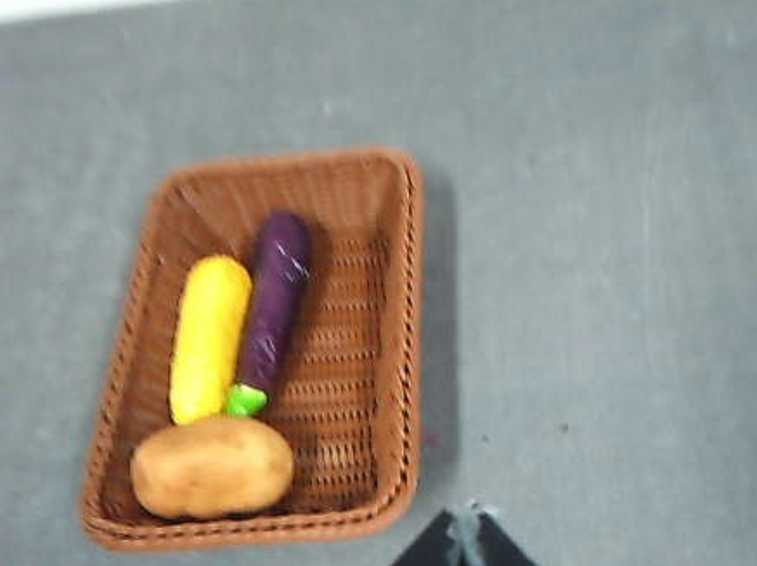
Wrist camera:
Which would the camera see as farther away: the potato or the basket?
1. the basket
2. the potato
1.

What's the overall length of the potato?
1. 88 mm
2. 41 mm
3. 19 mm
1.

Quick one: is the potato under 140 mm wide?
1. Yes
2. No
1.

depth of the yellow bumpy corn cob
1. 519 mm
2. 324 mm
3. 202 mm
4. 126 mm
1.

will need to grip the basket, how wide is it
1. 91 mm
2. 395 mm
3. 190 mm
3.

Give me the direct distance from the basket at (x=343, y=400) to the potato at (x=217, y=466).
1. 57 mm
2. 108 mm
2.

